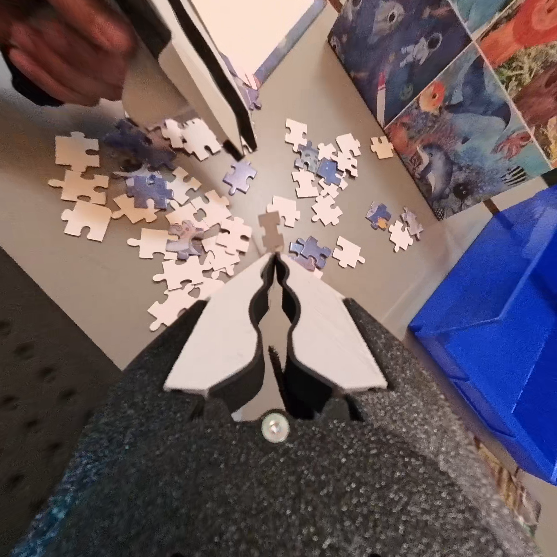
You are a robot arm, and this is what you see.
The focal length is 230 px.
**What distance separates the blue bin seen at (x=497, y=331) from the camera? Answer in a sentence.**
The estimated depth of the blue bin seen at (x=497, y=331) from the camera is 322 millimeters.

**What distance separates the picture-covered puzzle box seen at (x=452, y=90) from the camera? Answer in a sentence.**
The estimated depth of the picture-covered puzzle box seen at (x=452, y=90) from the camera is 260 millimeters.

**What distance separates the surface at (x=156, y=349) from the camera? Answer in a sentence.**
The estimated depth of the surface at (x=156, y=349) from the camera is 75 millimeters.

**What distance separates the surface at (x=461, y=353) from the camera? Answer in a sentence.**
The estimated depth of the surface at (x=461, y=353) from the camera is 231 millimeters.

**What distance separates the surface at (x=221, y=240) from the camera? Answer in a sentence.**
The estimated depth of the surface at (x=221, y=240) from the camera is 229 millimeters.

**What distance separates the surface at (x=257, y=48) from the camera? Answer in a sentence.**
The estimated depth of the surface at (x=257, y=48) from the camera is 286 millimeters.

